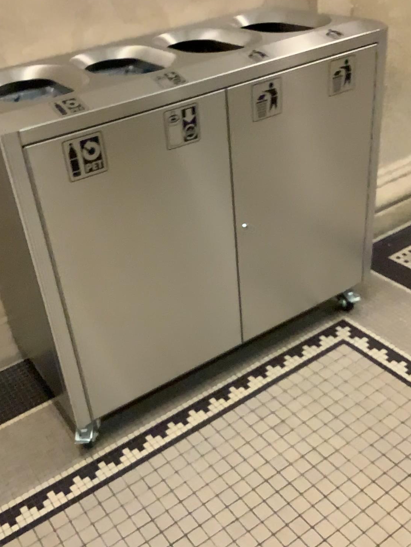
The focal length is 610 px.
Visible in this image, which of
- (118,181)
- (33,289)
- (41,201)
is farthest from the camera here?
(33,289)

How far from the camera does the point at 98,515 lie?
164cm

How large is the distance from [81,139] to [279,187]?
691 mm

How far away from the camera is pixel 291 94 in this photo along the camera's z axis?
5.60 feet

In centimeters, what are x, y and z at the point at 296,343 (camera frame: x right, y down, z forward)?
(32, 25, 217)

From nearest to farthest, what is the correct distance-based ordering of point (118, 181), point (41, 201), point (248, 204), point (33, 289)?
1. point (41, 201)
2. point (118, 181)
3. point (248, 204)
4. point (33, 289)

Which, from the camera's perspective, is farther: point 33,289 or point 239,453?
point 33,289

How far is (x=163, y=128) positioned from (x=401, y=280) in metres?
1.35

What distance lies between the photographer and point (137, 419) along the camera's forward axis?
192 centimetres

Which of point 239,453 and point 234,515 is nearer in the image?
point 234,515

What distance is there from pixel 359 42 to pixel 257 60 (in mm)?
371

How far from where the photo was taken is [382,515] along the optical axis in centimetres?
158

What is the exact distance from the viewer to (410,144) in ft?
9.00

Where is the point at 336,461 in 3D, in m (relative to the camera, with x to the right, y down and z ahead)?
(0.37, 0.53, 1.73)

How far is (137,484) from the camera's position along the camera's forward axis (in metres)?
1.72

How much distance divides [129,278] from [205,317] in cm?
33

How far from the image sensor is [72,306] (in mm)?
1559

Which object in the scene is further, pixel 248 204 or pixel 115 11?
pixel 115 11

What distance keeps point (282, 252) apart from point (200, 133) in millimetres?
574

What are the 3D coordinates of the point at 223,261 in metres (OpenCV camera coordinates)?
(0.05, -0.04, 1.80)

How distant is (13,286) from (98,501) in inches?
31.4

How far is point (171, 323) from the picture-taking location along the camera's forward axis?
178 cm

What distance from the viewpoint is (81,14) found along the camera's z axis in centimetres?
183
